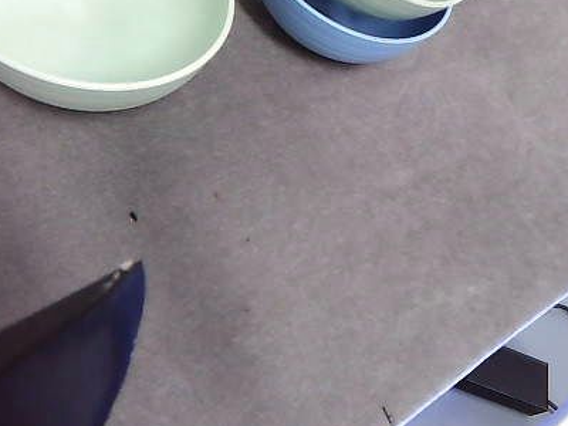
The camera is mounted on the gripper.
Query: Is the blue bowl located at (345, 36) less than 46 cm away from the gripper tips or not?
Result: yes
